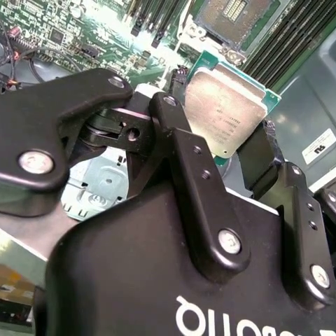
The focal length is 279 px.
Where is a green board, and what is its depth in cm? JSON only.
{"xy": [62, 29], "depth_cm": 26.3}
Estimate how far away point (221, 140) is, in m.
0.161
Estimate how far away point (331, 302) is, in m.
0.074
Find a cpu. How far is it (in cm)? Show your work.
Location: (223, 112)
Edges: (188, 79), (251, 132)
Apparent span = √((251 - 188)² + (132 - 79)²) = 82 px
Actual span ≈ 4.6 cm
Depth = focal length · actual span / apparent span = 279 · 4.6 / 82 = 15.7 cm
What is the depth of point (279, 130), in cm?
27.6
